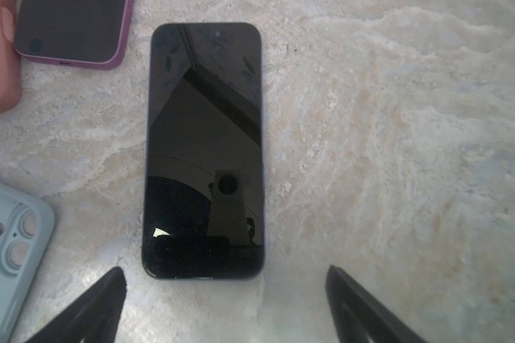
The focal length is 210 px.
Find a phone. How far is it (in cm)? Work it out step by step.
Position in the image: (77, 3)
Opposite edges: (20, 8), (130, 20)
Span in pixels = √((130 - 20)² + (20 - 8)²) = 111 px
Physical span ≈ 7.4 cm
Depth = focal length · physical span / span in pixels = 210 · 7.4 / 111 = 14.0 cm
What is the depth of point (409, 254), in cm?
12.8
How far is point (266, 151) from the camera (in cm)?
13.7
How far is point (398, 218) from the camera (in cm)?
13.1
